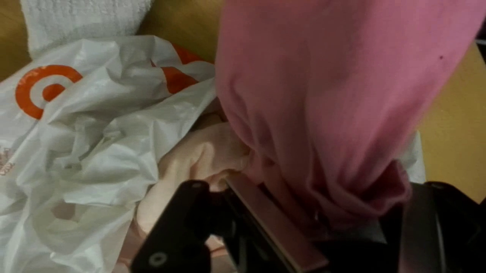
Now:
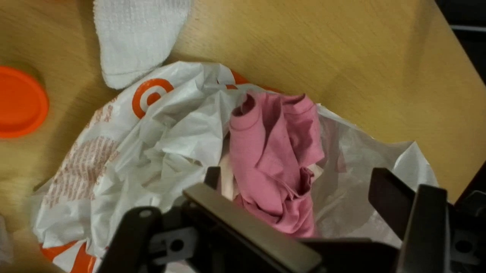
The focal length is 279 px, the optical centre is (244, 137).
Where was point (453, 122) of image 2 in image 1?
[465, 145]
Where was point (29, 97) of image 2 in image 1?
out of view
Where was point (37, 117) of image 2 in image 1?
out of view
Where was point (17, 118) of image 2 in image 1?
out of view
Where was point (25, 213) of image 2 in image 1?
out of view
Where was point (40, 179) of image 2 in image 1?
out of view
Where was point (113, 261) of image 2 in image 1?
on the gripper
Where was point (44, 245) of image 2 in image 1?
out of view
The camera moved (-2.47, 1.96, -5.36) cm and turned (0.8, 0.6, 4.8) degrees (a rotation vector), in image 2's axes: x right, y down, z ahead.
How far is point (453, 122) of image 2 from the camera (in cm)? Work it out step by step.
Match in image 1: (465, 145)
Lens distortion: small
Without the rotation = (465, 145) rotated by (-0.8, -0.6, -4.8) degrees = (460, 131)
Disparity in y = 131 - 122 = 9 px, too small to triangulate
Estimated depth ≈ 60.8 cm
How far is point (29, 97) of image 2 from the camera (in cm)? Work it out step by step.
Match in image 1: out of view, so can't triangulate
Estimated depth ≈ 20.1 cm
